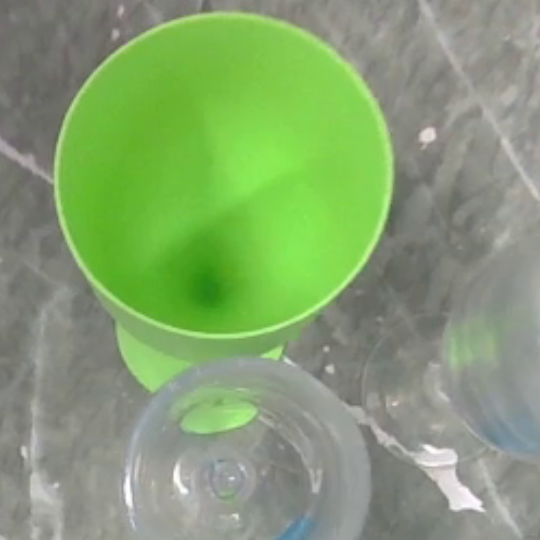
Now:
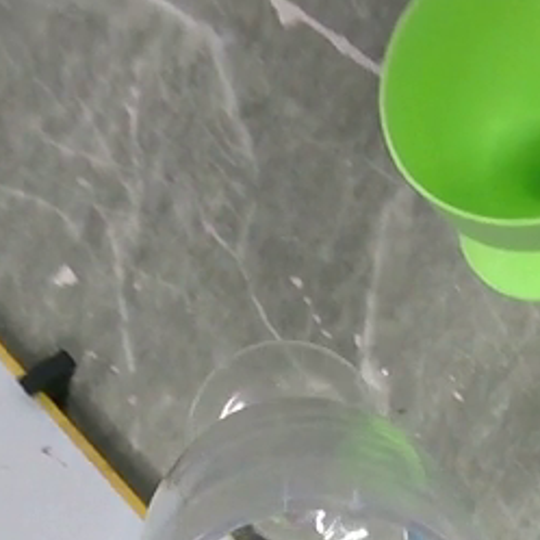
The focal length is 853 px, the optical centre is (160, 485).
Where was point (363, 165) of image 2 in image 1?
[15, 262]
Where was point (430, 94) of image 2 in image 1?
[103, 214]
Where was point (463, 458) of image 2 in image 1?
out of view
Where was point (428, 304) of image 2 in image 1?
[95, 412]
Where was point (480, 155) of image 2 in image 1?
[149, 271]
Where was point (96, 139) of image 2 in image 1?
out of view
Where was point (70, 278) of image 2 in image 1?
out of view
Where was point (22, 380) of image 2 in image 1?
out of view
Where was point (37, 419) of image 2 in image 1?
out of view
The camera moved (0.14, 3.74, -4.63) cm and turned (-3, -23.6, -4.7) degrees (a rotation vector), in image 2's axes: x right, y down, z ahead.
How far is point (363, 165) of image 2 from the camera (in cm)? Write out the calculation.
Same point in image 1: (15, 262)
Lens distortion: small
Corrected for the turn = (15, 262) rotated by (3, 23.6, 4.7) degrees = (394, 211)
Disparity in y = 211 - 165 = 46 px
Pixels from centre = 211 - 485 = -274 px
Depth = (focal length * move down - pixels from centre * move ahead) / disparity = (853 * 3.74 - (-274) * (-4.63)) / 46 = (3190.22 - 1268.62) / 46 = 1921.6 / 46 = 41.8 cm
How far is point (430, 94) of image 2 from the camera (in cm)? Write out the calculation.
Same point in image 1: (103, 214)
Lens distortion: small
Corrected for the turn = (103, 214) rotated by (3, 23.6, 4.7) degrees = (496, 155)
Disparity in x = 496 - 430 = 66 px
Pixels from centre = 496 - 160 = 336 px
Depth = (focal length * move right - pixels from centre * move ahead) / disparity = (853 * 0.14 - 336 * (-4.63)) / 66 = (119.42 - (-1555.68)) / 66 = 1675.1 / 66 = 25.4 cm
